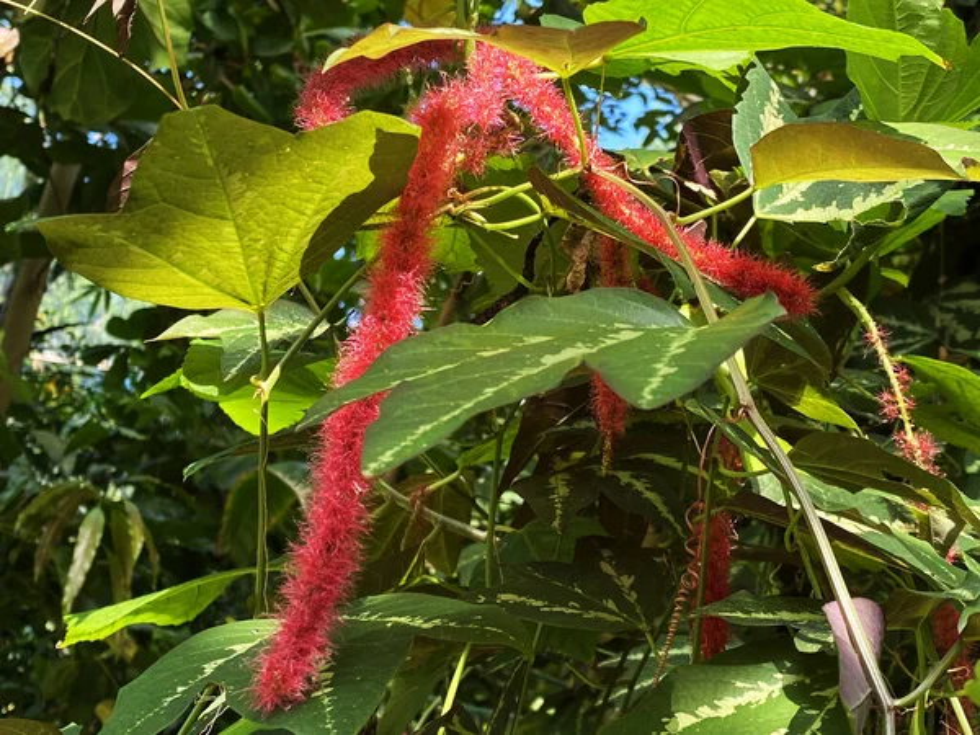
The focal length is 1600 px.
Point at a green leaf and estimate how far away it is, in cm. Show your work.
Position in the image: (539, 361)
Edges: (304, 420), (781, 309)
Apparent size = √((781 − 304)² + (420 − 309)²) = 490 px
Real size ≈ 18.7 cm
Distance from the camera = focal length × real size / apparent size = 1600 × 18.7 / 490 = 61.1 cm
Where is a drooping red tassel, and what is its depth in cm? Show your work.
Position in the image: (361, 347)
Edges: (268, 709), (474, 67)
Apparent size = √((474 − 268)² + (709 − 67)²) = 674 px
Real size ≈ 28.5 cm
Distance from the camera = focal length × real size / apparent size = 1600 × 28.5 / 674 = 67.7 cm
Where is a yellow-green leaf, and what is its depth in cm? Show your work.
Position in the image: (237, 208)
Edges: (64, 263), (414, 149)
Apparent size = √((414 − 64)² + (263 − 149)²) = 368 px
Real size ≈ 17.0 cm
Distance from the camera = focal length × real size / apparent size = 1600 × 17.0 / 368 = 73.9 cm
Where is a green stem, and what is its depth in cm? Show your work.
Position in the image: (263, 482)
Edges: (257, 616), (263, 312)
Apparent size = √((263 − 257)² + (616 − 312)²) = 304 px
Real size ≈ 14.8 cm
Distance from the camera = focal length × real size / apparent size = 1600 × 14.8 / 304 = 77.9 cm
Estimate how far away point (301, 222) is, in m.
0.759
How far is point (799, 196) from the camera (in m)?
0.897
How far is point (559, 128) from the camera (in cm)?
78.4
